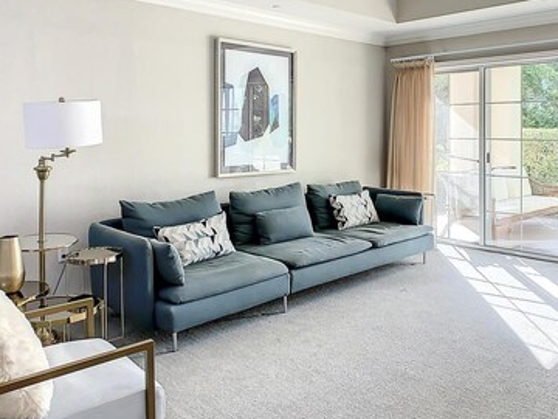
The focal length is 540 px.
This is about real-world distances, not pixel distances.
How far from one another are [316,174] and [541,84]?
2.46 metres

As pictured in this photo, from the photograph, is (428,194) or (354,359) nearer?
(354,359)

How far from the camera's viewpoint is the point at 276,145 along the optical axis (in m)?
5.25

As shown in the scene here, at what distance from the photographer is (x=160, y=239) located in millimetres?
3865

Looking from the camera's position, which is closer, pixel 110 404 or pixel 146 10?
pixel 110 404

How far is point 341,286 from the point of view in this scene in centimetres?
475

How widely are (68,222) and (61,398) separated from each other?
7.17 ft

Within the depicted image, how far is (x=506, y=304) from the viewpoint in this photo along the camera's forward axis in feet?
13.3

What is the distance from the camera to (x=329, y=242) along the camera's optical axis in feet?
14.9

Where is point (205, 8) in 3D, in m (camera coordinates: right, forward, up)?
(-0.62, 4.59, 1.73)

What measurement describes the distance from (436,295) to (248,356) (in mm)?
1765

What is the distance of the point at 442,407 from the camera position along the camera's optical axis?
8.80ft

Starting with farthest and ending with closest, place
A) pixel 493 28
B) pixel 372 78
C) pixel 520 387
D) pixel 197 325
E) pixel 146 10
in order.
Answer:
pixel 372 78, pixel 493 28, pixel 146 10, pixel 197 325, pixel 520 387

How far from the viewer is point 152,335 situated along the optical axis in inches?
151

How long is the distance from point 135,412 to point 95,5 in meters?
3.02

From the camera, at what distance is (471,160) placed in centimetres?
580

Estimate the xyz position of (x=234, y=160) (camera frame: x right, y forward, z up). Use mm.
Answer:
(-387, 4979, 457)

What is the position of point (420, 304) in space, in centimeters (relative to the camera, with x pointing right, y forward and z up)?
(111, 418, -73)

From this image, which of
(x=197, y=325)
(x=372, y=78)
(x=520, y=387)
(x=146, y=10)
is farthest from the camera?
(x=372, y=78)

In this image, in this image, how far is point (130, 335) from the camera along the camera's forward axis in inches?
152

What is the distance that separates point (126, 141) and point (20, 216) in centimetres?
90

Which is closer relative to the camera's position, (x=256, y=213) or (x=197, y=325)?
(x=197, y=325)

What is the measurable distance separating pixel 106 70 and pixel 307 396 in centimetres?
276
